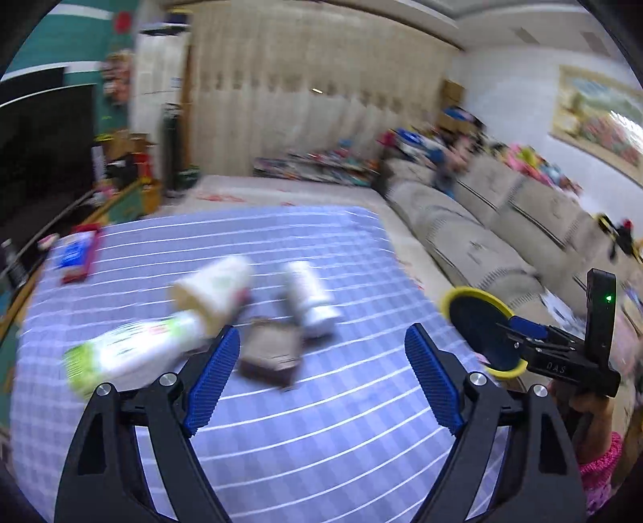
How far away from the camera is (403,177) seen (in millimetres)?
2012

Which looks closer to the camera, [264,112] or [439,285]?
[439,285]

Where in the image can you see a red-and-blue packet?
[76,256]

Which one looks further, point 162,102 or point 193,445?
point 162,102

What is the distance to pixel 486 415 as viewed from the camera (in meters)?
0.051

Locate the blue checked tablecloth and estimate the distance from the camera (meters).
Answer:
(322, 435), 0.181 meters

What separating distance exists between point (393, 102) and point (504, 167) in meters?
1.498

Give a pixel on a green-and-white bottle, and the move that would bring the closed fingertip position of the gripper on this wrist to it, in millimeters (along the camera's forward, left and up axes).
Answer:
[133, 353], offset (26, 158, -40)

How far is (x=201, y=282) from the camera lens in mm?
223

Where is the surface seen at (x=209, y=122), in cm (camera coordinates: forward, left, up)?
(219.2, 120.9, 156.3)

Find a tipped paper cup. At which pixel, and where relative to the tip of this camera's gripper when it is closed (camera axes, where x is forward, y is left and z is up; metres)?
[209, 294], offset (0.086, 0.103, 0.007)

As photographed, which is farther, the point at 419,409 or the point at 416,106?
the point at 416,106

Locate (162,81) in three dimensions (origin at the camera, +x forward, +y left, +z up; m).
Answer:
(1.460, 1.453, 1.704)

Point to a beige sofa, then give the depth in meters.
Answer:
(502,225), 1.453 meters

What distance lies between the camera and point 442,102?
2244 millimetres

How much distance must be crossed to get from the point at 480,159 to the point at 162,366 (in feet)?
8.218

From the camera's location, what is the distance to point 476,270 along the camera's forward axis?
1095mm

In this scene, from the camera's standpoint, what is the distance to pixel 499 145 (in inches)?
63.90

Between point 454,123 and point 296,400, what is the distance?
2762mm

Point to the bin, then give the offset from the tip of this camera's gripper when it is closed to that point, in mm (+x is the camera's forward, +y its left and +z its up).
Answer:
(474,290), offset (345, -346, -22)

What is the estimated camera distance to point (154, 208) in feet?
5.912

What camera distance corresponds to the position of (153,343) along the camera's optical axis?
17.4 centimetres

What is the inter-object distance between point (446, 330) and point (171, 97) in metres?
2.650
